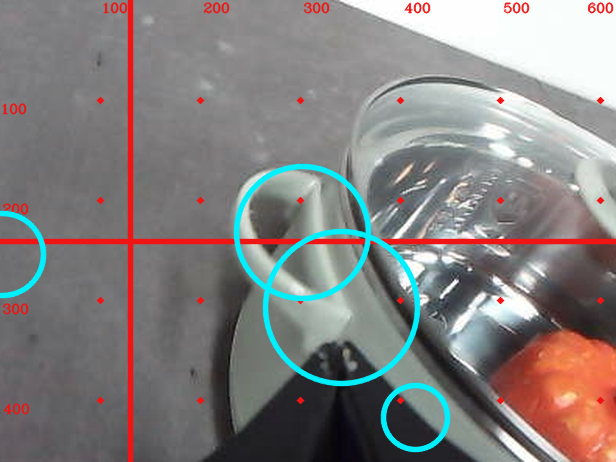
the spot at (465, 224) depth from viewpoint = 0.384m
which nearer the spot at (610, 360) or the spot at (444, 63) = the spot at (610, 360)
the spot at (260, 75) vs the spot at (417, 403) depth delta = 0.364m
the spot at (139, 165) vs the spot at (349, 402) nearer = the spot at (349, 402)
